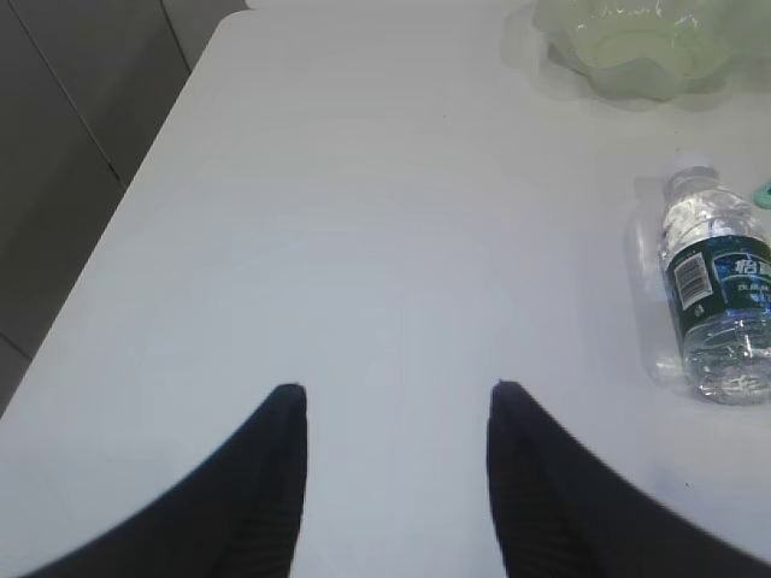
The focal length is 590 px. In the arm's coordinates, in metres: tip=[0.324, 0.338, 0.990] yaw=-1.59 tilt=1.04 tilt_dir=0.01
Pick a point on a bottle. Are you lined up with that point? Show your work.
Bottle: at (713, 295)
Where the gripper would land if lowered straight down: below the picture
Offset right in the picture ≈ 0.174 m
Offset up in the picture ≈ 0.149 m
Picture right, in the arm's axes = (cos(yaw), sin(yaw)) = (cos(-1.59), sin(-1.59)) = (-0.019, -1.000)
Picture up, in the arm's axes = (-sin(yaw), cos(yaw)) = (1.000, -0.019)
Move = offset right × picture right + offset up × picture up = 0.174 × (-0.019, -1.000) + 0.149 × (1.000, -0.019) = (0.146, -0.177) m
New position = tip + move = (0.324, 0.338) + (0.146, -0.177) = (0.470, 0.161) m
Distance to move = √(0.146² + (-0.177)²) = 0.229 m
Lined up (within 0.02 m)? 0.229 ≥ 0.02, so no
